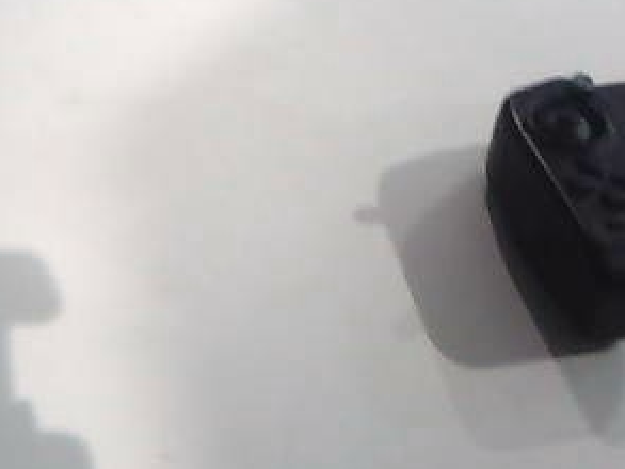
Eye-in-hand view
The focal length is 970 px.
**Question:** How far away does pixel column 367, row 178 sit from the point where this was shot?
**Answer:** 41.0 cm

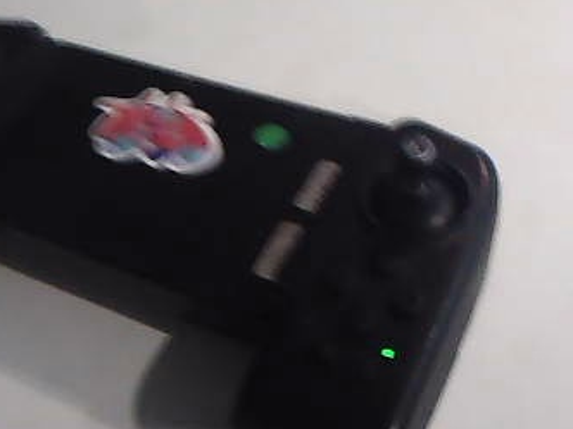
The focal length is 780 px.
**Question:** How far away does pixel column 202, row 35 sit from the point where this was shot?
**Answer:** 33.1 cm

